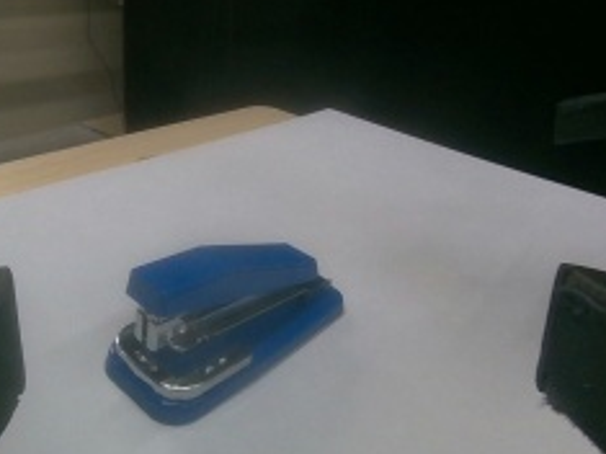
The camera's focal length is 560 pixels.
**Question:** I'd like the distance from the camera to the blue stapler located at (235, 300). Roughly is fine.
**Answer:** 0.26 m

